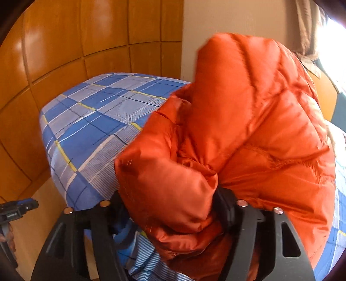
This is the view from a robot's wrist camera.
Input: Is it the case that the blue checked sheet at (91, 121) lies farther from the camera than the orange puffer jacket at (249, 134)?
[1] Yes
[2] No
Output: [1] Yes
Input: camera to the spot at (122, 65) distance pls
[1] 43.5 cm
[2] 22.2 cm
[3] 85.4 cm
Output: [3] 85.4 cm
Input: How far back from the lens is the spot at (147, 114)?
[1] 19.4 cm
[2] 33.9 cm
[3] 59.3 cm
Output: [2] 33.9 cm
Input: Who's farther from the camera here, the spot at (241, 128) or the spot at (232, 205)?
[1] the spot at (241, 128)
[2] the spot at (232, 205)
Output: [1] the spot at (241, 128)
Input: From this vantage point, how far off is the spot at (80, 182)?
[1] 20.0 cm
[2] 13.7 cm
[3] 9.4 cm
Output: [1] 20.0 cm
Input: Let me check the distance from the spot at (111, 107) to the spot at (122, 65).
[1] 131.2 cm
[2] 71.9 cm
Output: [2] 71.9 cm
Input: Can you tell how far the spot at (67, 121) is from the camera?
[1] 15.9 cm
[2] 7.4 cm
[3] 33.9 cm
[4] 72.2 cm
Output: [3] 33.9 cm
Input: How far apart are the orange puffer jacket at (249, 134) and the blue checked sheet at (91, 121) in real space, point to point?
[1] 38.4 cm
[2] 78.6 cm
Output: [1] 38.4 cm
